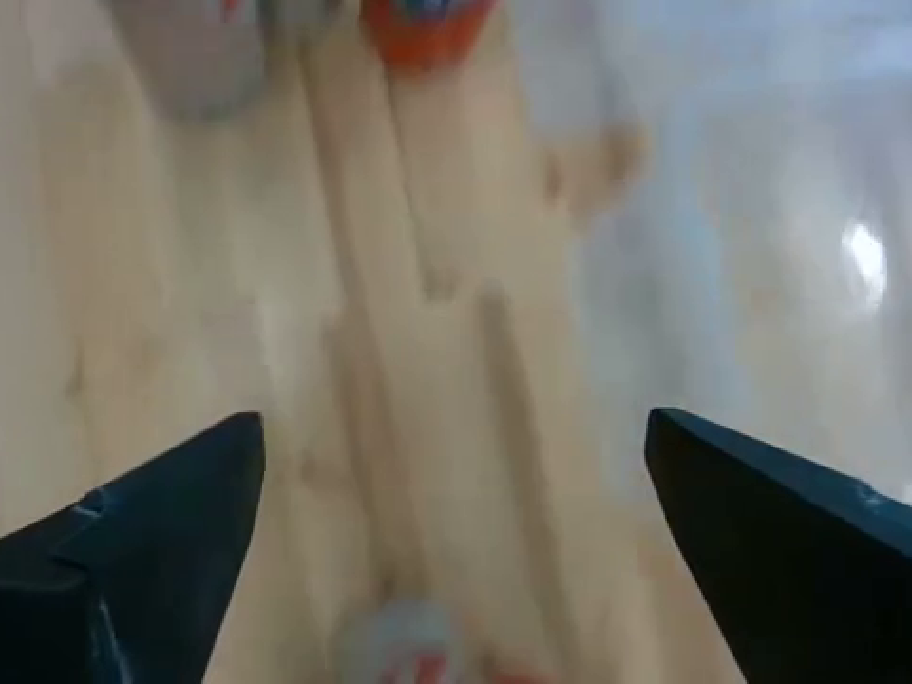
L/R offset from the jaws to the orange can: 0.5 centimetres to the left.
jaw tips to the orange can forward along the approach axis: 22.4 centimetres.
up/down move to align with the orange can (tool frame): 9.0 centimetres up.
